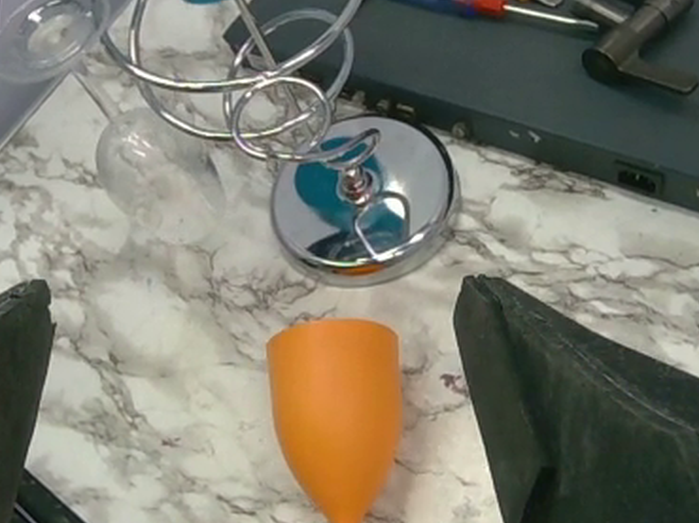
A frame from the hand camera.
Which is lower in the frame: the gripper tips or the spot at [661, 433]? In the frame, the spot at [661, 433] appears lower than the gripper tips.
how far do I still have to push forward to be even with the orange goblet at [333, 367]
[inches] It's 5 inches.
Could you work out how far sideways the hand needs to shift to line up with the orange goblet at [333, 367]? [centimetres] 3 centimetres to the right, roughly.
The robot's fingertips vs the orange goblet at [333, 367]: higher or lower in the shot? In the shot, the robot's fingertips appear higher than the orange goblet at [333, 367].
